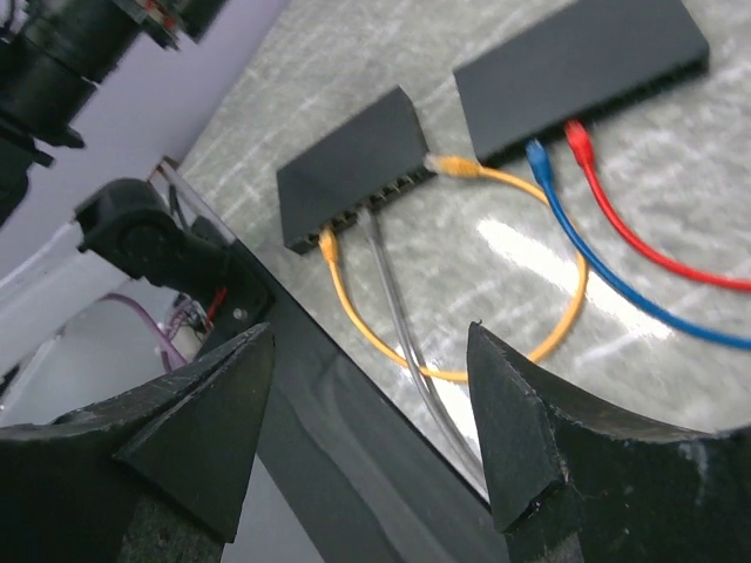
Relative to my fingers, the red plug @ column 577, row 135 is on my right.
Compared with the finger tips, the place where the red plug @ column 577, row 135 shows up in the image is higher.
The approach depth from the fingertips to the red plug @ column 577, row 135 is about 0.201 m.
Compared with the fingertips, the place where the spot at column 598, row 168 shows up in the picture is higher.
